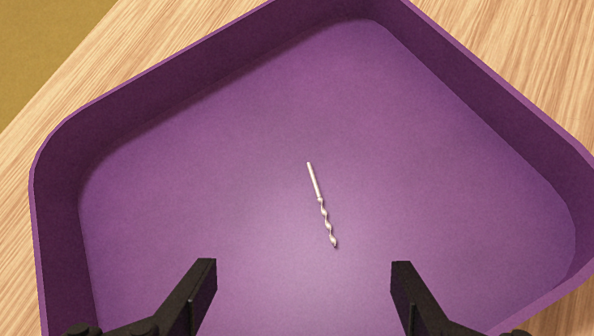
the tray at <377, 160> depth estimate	243 mm.
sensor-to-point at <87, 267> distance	263 mm.
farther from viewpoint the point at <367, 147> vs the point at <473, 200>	The point at <367, 147>.
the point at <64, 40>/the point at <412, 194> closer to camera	The point at <412, 194>.
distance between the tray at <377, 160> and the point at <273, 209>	73 mm.
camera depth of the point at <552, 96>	235 mm.
